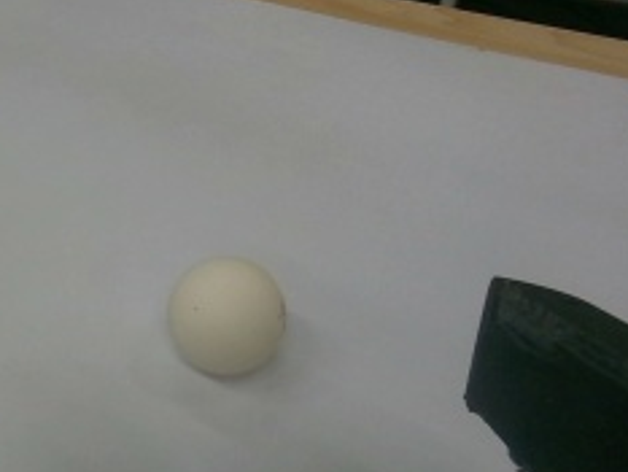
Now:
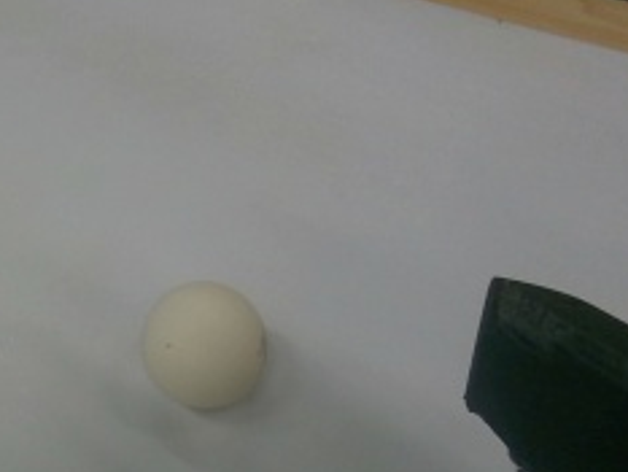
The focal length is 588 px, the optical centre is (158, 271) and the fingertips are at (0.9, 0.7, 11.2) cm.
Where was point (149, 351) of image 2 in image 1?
[175, 318]
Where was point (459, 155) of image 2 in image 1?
[456, 162]
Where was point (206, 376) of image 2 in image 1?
[231, 337]
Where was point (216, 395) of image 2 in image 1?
[241, 358]
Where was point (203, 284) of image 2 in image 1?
[227, 259]
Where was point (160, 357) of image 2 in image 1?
[187, 320]
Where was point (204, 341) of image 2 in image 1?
[229, 304]
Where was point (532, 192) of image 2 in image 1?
[527, 193]
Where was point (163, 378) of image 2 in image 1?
[187, 345]
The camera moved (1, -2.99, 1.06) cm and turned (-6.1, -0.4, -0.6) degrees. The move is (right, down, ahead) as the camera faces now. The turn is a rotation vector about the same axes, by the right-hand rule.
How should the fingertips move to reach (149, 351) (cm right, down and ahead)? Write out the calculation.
In image 1: (175, 318)
Lens distortion: small
With the camera's turn undone = (175, 318) rotated by (6.1, 0.4, 0.6) degrees = (179, 255)
Parallax in y = 255 − 351 = -96 px
Pixels from centre = 255 − 271 = -16 px
Depth = (focal length × move down − pixels from centre × move ahead) ÷ parallax = (588 × (-2.99) − (-16) × 1.06) ÷ (-96) = (-1758.12 − (-16.96)) ÷ (-96) = -1741.16 ÷ (-96) = 18.1 cm
Right of the camera = (x − centre x) × depth ÷ focal length = (149 − 158) × 18.1 ÷ 588 = -0.3 cm
Down from the camera = (y − centre y) × depth ÷ focal length = (351 − 271) × 18.1 ÷ 588 = 2.5 cm
Offset = (right, down, depth) − fingertips = (-0.3, 2.5, 18.1) − (0.9, 0.7, 11.2) = (-1.2, 1.8, 6.9) cm
Between the fingers? no
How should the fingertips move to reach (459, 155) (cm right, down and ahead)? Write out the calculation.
In image 1: (456, 162)
Lens distortion: small
With the camera's turn undone = (456, 162) rotated by (6.1, 0.4, 0.6) degrees = (470, 98)
Parallax in y = 98 − 155 = -57 px
Pixels from centre = 98 − 271 = -173 px
Depth = (focal length × move down − pixels from centre × move ahead) ÷ parallax = (588 × (-2.99) − (-173) × 1.06) ÷ (-57) = (-1758.12 − (-183.38)) ÷ (-57) = -1574.74 ÷ (-57) = 27.6 cm
Right of the camera = (x − centre x) × depth ÷ focal length = (459 − 158) × 27.6 ÷ 588 = 14.1 cm
Down from the camera = (y − centre y) × depth ÷ focal length = (155 − 271) × 27.6 ÷ 588 = -5.4 cm
Offset = (right, down, depth) − fingertips = (14.1, -5.4, 27.6) − (0.9, 0.7, 11.2) = (13.2, -6.1, 16.4) cm
Between the fingers? no
